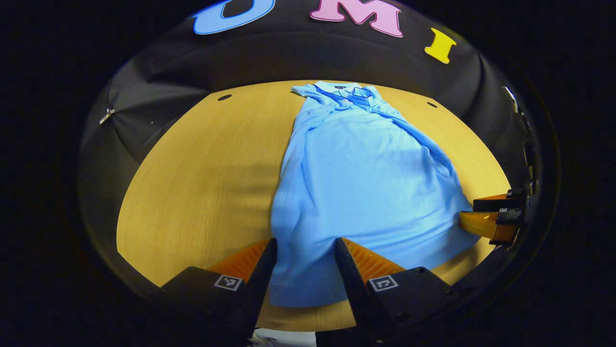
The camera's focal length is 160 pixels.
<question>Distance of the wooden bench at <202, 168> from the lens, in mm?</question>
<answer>213 millimetres</answer>
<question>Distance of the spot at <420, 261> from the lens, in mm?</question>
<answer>122 millimetres</answer>
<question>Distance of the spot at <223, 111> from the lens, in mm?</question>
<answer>350 millimetres</answer>
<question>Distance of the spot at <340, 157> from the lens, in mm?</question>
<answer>224 millimetres</answer>
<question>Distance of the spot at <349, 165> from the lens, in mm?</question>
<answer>215 millimetres</answer>
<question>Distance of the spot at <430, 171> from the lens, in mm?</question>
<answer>199 millimetres</answer>
